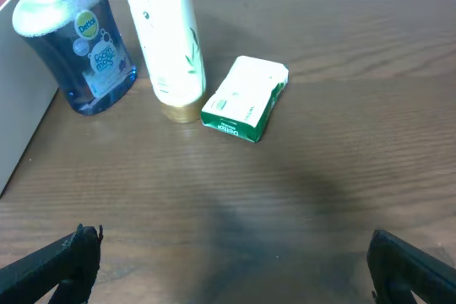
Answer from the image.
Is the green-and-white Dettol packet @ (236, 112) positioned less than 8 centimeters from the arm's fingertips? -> no
